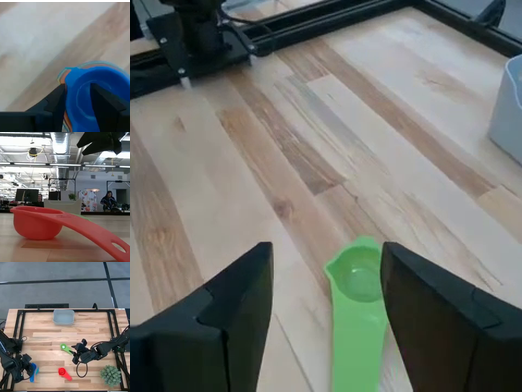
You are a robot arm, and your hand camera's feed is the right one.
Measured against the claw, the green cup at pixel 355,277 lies right.
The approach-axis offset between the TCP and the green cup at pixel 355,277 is 15.2 cm.
